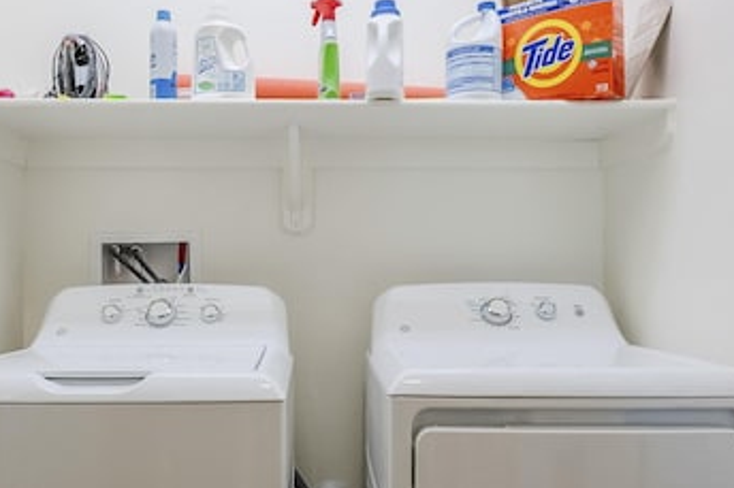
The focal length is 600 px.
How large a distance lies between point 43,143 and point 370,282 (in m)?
0.99

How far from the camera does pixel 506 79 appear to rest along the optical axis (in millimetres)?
1452

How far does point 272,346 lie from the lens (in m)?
1.34

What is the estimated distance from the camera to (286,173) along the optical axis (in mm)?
1604

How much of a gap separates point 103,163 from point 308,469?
1022 millimetres

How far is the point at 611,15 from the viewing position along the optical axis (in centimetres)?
135

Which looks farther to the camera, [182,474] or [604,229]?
[604,229]

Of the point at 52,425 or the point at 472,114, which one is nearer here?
the point at 52,425

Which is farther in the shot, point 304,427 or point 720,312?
point 304,427

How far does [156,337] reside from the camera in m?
1.35

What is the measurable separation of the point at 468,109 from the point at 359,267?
1.73ft

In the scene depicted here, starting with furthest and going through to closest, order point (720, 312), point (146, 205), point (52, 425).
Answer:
point (146, 205) → point (720, 312) → point (52, 425)

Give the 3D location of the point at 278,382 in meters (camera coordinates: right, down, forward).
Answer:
(-0.16, 0.24, 1.01)

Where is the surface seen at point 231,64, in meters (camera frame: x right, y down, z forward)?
(-0.32, -0.41, 1.38)

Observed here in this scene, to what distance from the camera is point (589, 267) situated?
1734 millimetres

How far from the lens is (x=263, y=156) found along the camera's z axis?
1624 millimetres

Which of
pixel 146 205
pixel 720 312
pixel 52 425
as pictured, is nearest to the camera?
pixel 52 425

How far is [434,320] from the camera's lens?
4.84 feet

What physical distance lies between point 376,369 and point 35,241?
1027 mm

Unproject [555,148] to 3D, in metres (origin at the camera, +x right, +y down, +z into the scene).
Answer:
(0.51, -0.26, 1.72)

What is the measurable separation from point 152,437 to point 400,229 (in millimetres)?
960

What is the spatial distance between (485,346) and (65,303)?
102 centimetres

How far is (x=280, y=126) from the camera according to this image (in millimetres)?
1512
